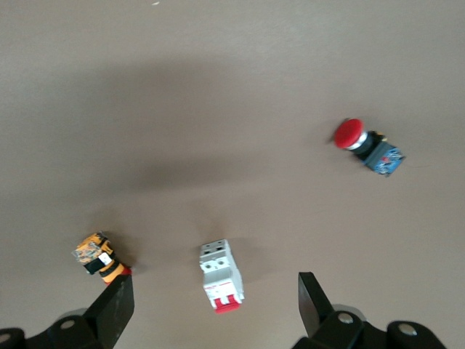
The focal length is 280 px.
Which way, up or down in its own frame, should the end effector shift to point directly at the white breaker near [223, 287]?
Down.
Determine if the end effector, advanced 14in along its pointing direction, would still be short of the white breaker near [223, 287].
No.
